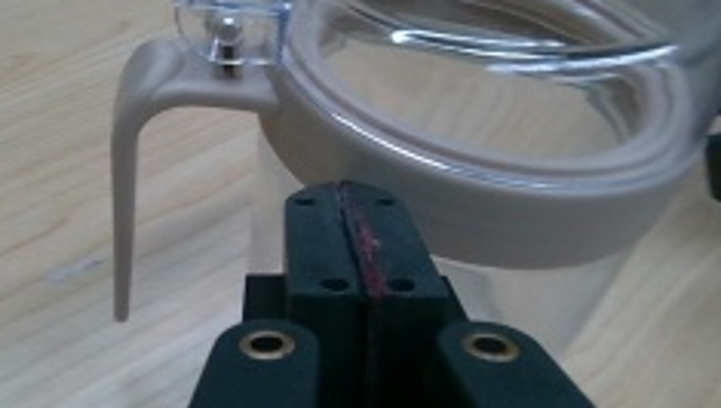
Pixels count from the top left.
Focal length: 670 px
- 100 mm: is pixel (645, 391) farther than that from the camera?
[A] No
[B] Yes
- [B] Yes
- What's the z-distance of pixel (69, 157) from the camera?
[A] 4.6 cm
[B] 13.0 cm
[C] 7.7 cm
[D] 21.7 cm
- [D] 21.7 cm
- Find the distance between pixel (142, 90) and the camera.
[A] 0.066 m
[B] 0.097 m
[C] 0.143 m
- [B] 0.097 m
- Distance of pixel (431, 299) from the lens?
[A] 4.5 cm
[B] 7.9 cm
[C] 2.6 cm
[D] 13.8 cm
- [B] 7.9 cm
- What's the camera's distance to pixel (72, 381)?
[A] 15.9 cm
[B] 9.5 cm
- [A] 15.9 cm
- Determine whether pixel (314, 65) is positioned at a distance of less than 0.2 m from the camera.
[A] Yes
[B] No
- [A] Yes
